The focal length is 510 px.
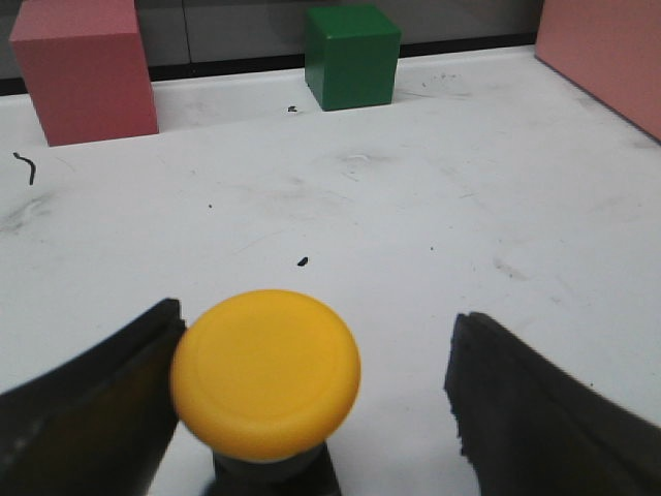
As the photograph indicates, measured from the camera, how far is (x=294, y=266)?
8.87 inches

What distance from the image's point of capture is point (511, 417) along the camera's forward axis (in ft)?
0.295

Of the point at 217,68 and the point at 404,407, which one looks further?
the point at 217,68

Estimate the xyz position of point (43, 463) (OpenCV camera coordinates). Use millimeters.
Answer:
(-37, 31, 65)

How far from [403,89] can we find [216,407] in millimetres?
306

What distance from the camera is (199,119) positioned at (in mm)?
315

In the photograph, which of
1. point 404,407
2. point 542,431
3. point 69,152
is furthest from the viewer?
point 69,152

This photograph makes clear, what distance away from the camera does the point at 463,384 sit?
10.9 centimetres

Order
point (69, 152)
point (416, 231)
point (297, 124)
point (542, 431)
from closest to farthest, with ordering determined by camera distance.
point (542, 431) → point (416, 231) → point (69, 152) → point (297, 124)

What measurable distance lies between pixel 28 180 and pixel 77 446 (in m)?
0.231

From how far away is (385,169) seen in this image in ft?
0.937

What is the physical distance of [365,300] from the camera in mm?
212

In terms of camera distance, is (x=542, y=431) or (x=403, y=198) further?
(x=403, y=198)

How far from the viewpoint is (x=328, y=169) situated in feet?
0.928

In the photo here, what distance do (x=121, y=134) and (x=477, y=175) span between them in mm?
205

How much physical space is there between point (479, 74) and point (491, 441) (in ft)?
1.094

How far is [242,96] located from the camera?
0.340 metres

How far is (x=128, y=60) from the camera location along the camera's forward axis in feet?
0.878

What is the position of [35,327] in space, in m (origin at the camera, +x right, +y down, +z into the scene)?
(-0.113, 0.039, 0.195)

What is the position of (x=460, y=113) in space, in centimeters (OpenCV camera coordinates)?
(8.6, -7.5, 33.9)

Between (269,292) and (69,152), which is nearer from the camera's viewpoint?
(269,292)

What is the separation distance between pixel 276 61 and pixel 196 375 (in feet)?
1.038

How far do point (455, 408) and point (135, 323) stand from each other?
2.76 inches
